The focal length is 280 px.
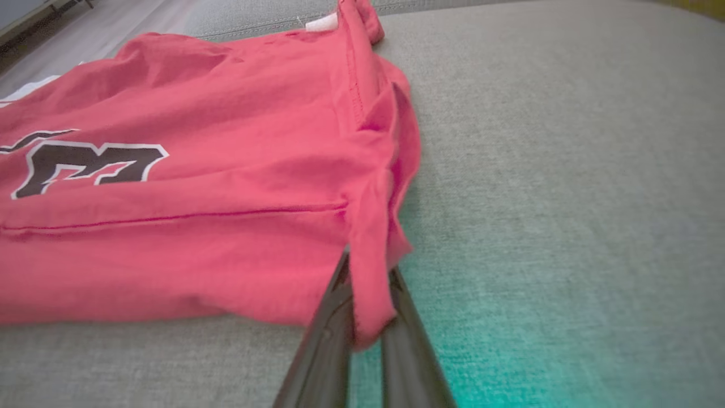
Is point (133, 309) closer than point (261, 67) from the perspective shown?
Yes

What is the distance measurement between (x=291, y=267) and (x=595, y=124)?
0.537 feet

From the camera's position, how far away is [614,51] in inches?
7.07

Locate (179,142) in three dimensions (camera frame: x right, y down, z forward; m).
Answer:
(-0.100, -0.046, 0.151)

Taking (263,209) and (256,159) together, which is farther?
(256,159)

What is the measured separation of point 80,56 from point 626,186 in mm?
2234

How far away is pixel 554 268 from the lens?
100mm

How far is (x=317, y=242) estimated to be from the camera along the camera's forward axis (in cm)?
10.8

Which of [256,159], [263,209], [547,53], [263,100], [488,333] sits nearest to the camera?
[488,333]

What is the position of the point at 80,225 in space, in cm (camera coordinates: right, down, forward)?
(-12.8, 0.0, 12.1)

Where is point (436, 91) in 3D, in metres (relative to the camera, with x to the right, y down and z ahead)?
(0.043, -0.079, 0.162)

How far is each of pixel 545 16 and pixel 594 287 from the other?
0.25 metres

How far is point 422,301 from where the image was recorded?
0.10 metres

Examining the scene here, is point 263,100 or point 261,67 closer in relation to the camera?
point 263,100

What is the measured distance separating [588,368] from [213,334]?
0.407 feet

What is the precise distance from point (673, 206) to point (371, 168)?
12.6 centimetres

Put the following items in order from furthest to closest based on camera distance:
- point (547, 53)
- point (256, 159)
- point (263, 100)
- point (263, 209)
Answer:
1. point (547, 53)
2. point (263, 100)
3. point (256, 159)
4. point (263, 209)

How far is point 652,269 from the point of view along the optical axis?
0.10 metres

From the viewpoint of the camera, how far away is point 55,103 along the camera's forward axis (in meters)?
0.18

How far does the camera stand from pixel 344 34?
192mm

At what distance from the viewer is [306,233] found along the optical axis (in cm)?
10.8

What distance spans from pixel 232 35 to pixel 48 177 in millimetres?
353

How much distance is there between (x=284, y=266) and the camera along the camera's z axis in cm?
10.5
